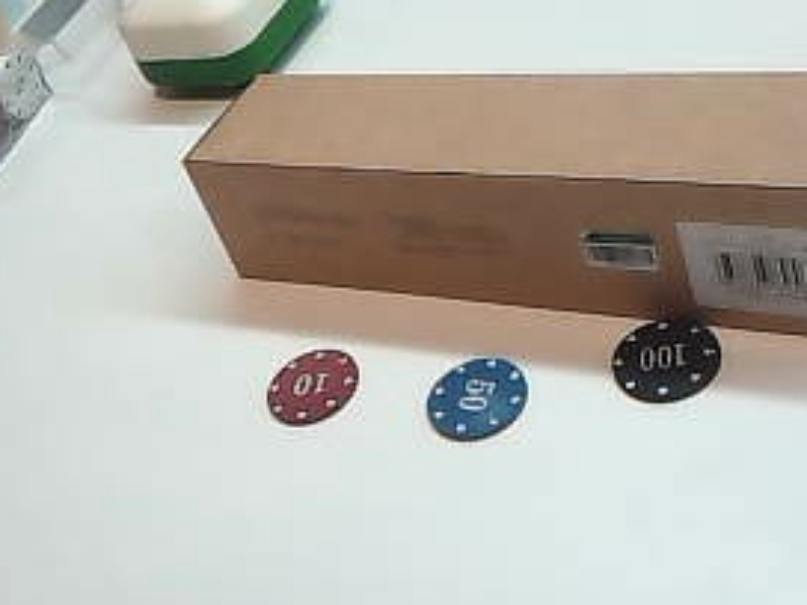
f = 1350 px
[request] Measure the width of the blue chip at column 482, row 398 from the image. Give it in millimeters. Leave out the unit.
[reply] 37
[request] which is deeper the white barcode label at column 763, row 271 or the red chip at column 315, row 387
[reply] red chip
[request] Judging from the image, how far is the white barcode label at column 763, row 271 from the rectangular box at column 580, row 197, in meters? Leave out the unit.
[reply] 0.067
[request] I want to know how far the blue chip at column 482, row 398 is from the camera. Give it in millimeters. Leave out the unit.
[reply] 497
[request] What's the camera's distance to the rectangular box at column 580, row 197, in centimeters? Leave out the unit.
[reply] 48.0
